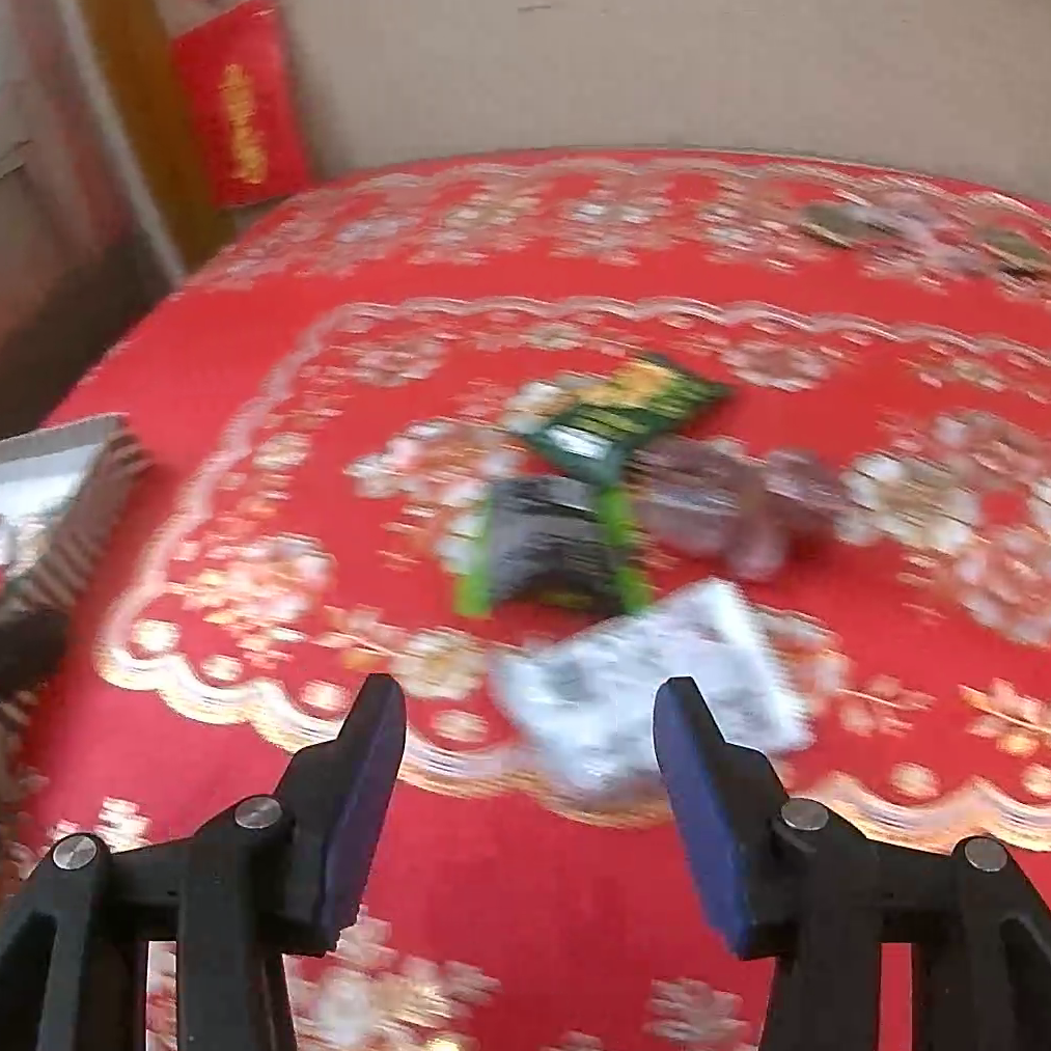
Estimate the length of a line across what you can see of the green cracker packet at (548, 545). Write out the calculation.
Real size ≈ 5.7 cm
Edges: (474, 546), (633, 545)
Size in the image = √((633 - 474)² + (546 - 545)²) = 159 px
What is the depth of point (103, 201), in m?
0.574
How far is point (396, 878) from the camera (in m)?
0.174
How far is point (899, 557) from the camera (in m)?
0.216
